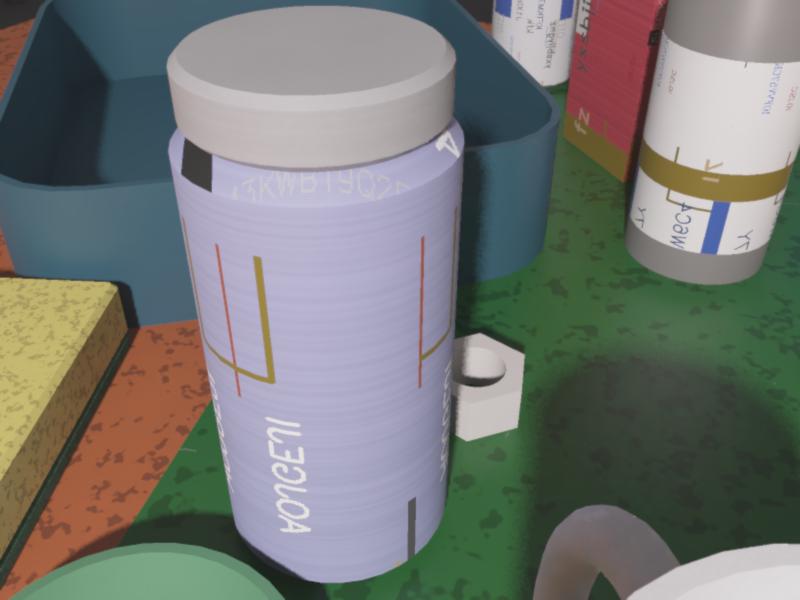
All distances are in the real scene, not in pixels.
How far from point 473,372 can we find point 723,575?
19.6cm

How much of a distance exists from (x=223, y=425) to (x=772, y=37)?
227 mm

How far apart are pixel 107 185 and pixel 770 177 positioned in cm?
24.9

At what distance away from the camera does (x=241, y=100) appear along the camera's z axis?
14.6 cm

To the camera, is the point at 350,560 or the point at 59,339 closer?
the point at 350,560

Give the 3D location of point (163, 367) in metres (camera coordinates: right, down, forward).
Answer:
(-0.087, 0.025, 0.301)

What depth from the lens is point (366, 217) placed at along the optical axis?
0.16m

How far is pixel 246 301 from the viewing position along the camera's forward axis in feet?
0.55

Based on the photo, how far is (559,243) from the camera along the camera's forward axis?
0.37m

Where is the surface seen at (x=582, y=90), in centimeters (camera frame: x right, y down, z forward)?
(9.7, -11.1, 43.4)

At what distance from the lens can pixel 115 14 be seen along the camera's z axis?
506 mm

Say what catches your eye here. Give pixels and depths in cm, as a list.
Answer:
- nut (488,402): 26.3 cm

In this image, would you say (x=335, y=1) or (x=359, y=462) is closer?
(x=359, y=462)

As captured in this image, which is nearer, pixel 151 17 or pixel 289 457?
pixel 289 457

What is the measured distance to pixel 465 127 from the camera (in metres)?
0.47

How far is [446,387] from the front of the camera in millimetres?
206

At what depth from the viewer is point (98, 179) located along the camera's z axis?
0.41m

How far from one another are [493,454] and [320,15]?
14.9 centimetres
